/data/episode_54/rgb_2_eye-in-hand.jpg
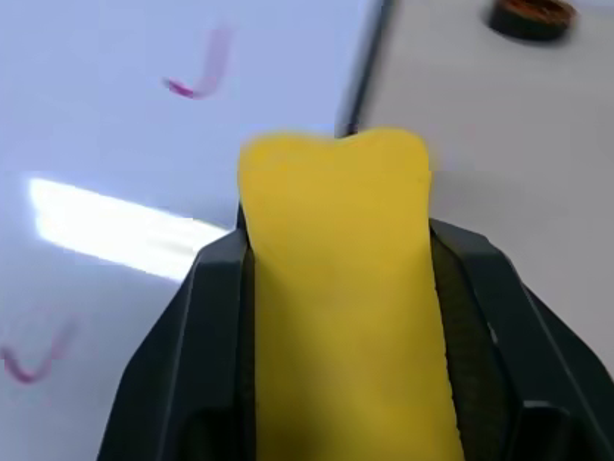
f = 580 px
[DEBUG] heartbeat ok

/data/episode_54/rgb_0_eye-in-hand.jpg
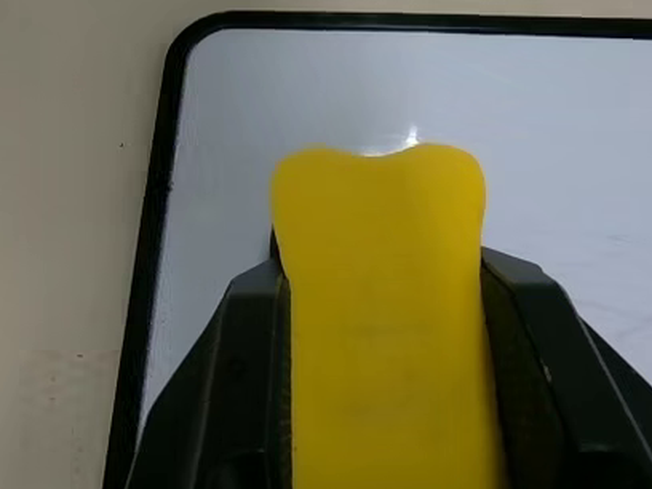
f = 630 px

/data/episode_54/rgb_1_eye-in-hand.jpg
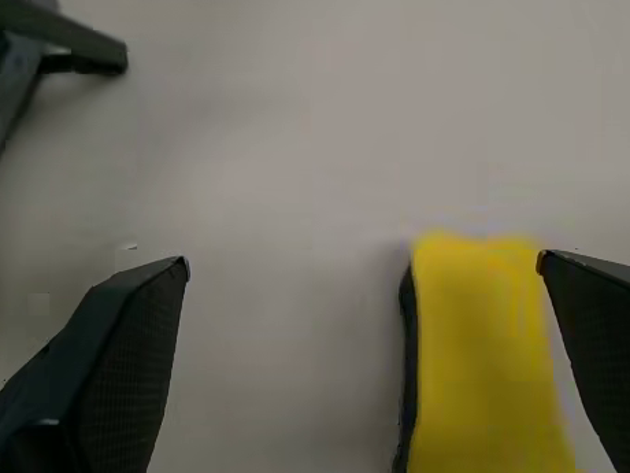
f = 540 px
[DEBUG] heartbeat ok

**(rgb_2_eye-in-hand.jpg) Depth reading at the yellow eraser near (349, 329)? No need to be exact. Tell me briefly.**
Roughly 85 millimetres from the viewpoint.

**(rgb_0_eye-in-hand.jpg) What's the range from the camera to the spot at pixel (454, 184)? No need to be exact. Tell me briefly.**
About 97 millimetres from the camera.

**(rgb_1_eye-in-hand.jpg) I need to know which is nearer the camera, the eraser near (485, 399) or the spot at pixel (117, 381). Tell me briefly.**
Going with the spot at pixel (117, 381).

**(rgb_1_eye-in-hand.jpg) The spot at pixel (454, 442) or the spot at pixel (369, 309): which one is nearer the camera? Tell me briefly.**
The closer one is the spot at pixel (454, 442).

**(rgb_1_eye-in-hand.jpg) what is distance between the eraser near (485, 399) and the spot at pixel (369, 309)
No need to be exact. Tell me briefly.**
Somewhere around 36 millimetres.

